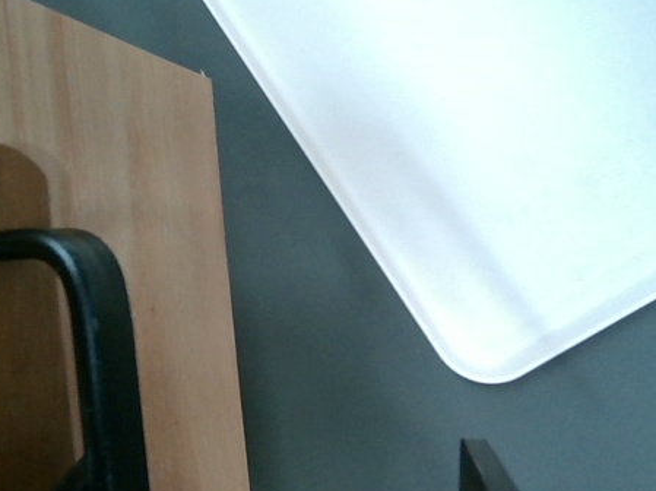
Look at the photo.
| depth order the thin black handle vs point <333, 29> - farther | point <333, 29> |
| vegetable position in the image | Not found |
